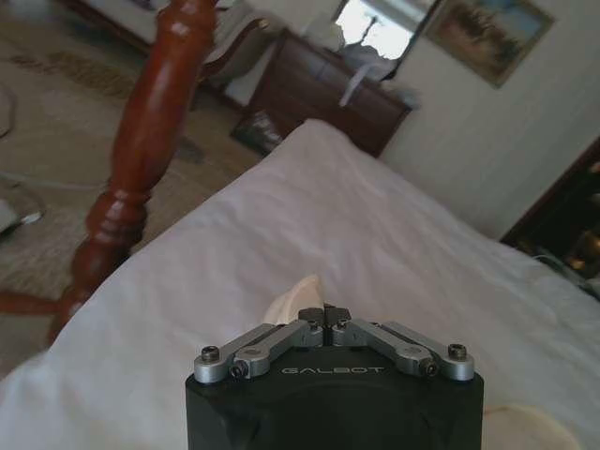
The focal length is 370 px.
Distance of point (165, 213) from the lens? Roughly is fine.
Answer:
1.61 m or so.
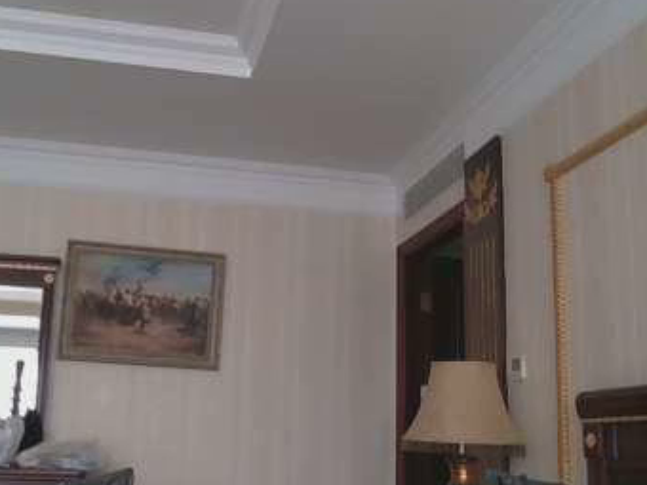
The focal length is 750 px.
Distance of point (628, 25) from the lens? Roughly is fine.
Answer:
2.39 m or so.
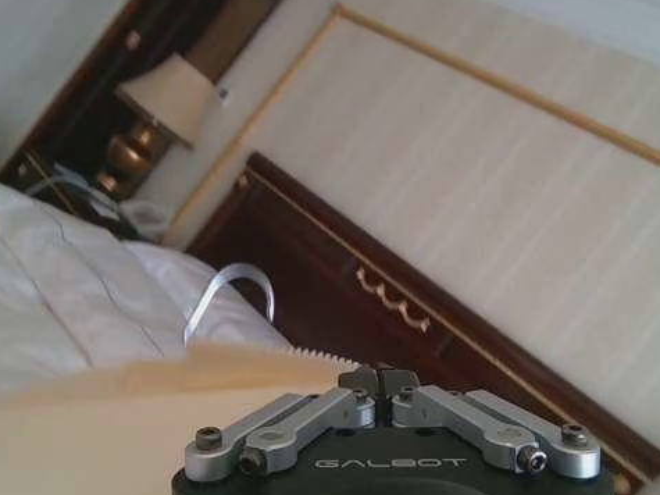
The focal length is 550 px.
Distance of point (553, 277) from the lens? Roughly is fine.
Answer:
1.81 m or so.
